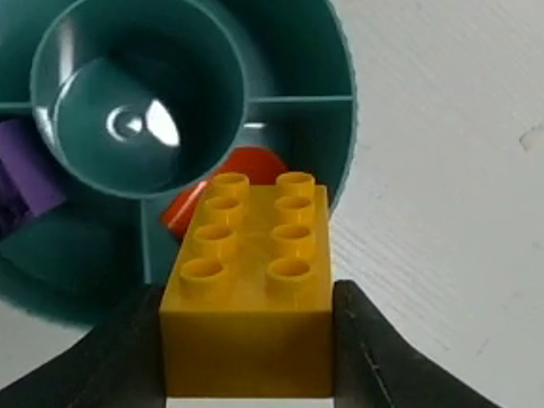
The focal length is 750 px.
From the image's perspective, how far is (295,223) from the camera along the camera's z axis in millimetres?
163

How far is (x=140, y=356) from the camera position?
112 millimetres

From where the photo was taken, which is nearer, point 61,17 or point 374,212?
point 61,17

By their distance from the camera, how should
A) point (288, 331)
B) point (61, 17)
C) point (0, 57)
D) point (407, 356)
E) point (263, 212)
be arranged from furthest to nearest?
point (0, 57), point (61, 17), point (263, 212), point (288, 331), point (407, 356)

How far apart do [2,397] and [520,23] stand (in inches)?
13.75

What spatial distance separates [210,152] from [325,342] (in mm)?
116

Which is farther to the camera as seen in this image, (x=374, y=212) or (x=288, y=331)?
(x=374, y=212)

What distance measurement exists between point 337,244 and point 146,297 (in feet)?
0.747

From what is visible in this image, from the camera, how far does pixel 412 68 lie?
0.364 metres

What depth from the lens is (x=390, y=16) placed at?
1.186 feet

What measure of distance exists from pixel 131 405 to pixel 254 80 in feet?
0.732

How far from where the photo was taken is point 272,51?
1.004ft

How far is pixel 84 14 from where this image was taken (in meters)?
0.219

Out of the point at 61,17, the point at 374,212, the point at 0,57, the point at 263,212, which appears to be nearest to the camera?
the point at 263,212

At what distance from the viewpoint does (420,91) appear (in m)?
0.365

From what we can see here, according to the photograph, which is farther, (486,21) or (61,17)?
(486,21)

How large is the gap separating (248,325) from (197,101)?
0.523 ft

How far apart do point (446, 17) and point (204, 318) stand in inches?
10.99

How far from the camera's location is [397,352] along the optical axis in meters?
0.103

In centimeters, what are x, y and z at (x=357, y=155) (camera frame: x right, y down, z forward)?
(4.1, -2.3, 35.7)

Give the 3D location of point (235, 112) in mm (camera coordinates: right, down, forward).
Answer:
(-11, -28, 230)

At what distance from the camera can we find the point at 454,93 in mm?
370

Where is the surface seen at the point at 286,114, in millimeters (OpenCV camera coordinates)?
(5, -33, 277)
